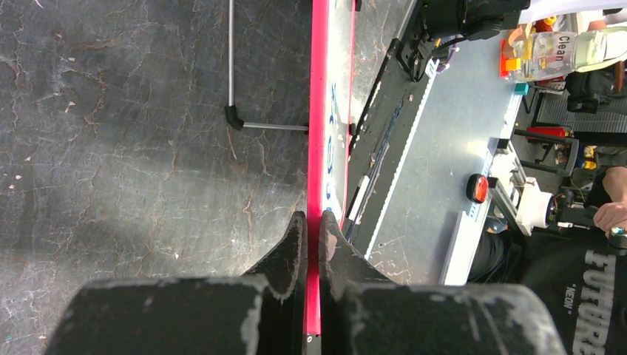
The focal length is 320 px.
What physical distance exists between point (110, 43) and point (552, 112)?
4.390 metres

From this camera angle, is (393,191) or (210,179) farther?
(393,191)

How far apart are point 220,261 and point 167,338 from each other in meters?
0.320

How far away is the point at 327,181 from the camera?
0.145 meters

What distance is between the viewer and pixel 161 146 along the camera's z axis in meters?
0.277

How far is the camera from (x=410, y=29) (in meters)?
0.489

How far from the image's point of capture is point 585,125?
3281mm

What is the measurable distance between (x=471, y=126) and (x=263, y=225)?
563 mm

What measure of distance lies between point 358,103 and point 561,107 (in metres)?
4.102

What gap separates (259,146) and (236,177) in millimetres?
42

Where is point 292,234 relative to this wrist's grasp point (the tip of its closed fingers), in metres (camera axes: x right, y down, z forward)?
(-0.007, 0.001, -0.036)

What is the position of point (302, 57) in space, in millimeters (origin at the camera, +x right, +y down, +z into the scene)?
(-19, -140, 368)

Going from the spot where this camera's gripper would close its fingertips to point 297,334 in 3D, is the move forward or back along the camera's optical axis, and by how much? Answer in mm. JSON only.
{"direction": "back", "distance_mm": 78}

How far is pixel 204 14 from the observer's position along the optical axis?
28.6 cm

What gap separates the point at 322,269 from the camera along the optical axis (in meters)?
0.085

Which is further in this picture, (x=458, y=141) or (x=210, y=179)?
(x=458, y=141)

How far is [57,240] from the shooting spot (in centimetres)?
23.6

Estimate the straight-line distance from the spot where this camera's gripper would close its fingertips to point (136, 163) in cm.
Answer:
19.2

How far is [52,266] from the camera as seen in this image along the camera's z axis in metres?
0.236

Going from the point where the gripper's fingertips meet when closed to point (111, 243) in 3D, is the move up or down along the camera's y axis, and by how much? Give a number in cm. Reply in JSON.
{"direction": "down", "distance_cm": 3.5}

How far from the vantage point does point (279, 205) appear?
1.228 feet

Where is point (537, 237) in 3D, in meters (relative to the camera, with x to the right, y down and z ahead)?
(0.668, 0.181, 0.967)

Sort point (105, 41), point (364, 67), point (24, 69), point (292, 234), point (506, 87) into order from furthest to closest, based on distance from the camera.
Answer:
point (506, 87), point (364, 67), point (105, 41), point (24, 69), point (292, 234)

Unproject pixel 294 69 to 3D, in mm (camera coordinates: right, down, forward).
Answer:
(-27, -124, 363)

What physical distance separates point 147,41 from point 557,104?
14.451 ft

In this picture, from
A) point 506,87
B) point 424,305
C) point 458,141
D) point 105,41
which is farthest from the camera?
point 506,87

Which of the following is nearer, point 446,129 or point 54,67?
point 54,67
